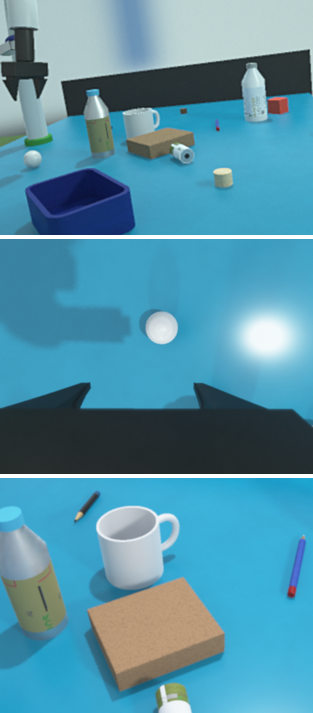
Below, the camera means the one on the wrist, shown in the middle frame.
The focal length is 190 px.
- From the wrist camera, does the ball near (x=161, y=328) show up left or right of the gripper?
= right
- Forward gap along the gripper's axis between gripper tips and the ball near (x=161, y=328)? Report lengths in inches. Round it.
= 5
